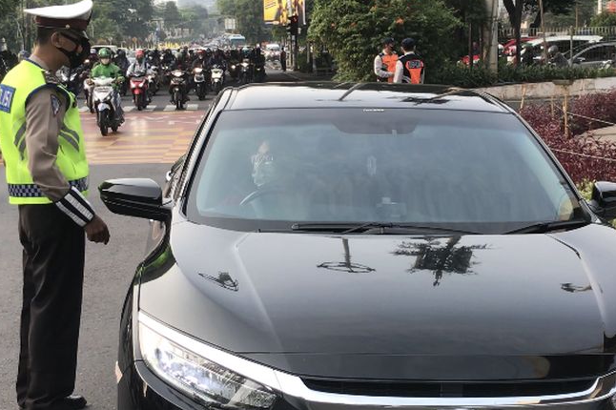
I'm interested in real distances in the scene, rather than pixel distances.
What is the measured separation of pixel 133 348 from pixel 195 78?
31301 mm

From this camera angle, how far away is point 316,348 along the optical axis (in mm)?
3193

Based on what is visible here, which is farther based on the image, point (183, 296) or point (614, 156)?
point (614, 156)

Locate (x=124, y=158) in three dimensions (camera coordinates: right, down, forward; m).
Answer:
(-2.83, -0.71, 17.22)

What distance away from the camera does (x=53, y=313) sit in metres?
5.01

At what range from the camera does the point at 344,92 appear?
17.6 ft

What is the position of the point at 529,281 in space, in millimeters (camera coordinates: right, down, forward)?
(722, 251, 3647)

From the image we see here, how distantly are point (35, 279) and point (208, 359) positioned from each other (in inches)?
79.0

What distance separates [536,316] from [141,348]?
1.22 meters

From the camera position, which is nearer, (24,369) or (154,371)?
(154,371)

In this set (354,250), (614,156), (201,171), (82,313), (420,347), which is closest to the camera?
(420,347)

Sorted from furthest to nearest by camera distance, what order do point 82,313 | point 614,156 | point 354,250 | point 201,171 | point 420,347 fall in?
1. point 614,156
2. point 82,313
3. point 201,171
4. point 354,250
5. point 420,347

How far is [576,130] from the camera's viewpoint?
59.9ft

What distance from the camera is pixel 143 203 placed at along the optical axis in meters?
4.62

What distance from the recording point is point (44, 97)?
16.0ft

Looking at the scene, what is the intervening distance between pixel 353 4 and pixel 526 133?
19.3 meters

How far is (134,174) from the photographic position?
15.0 metres

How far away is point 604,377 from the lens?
10.5ft

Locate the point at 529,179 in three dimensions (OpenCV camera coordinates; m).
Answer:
(0.93, -0.11, 4.71)

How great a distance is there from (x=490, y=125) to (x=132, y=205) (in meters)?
1.64

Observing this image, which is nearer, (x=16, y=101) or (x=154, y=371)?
(x=154, y=371)

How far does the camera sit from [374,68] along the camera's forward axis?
21.7 metres

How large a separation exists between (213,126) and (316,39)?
20.2m
